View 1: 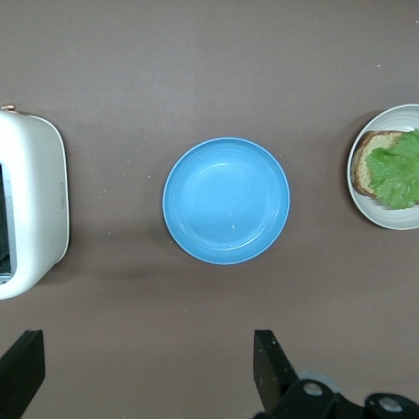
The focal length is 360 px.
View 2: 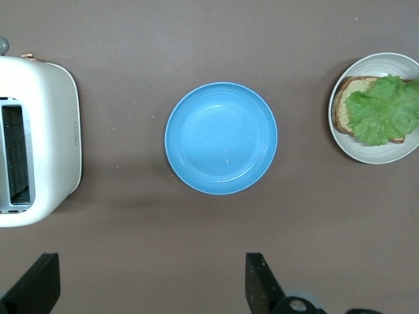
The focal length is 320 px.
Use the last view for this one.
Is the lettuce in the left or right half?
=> Right
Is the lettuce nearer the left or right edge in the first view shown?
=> Right
